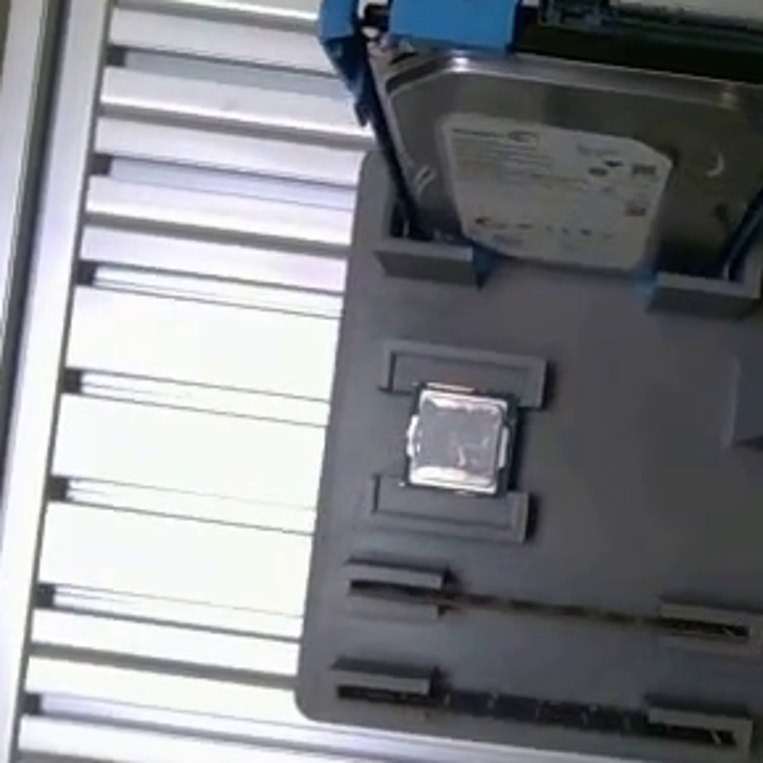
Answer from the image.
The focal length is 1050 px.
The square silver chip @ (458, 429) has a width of 3.6cm.
